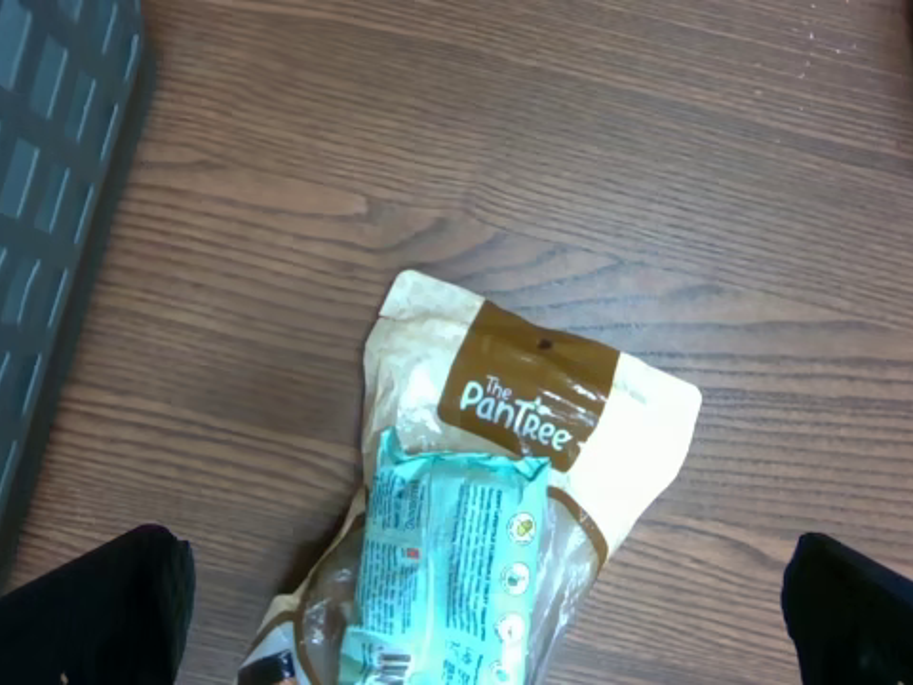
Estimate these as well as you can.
The forward offset of the small teal packet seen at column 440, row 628 from the gripper's fingertips along the gripper's pointing direction is 0.10 meters.
Pointing the fingers straight at the small teal packet calls for a shift of 0.01 meters to the left and 0.14 meters down.
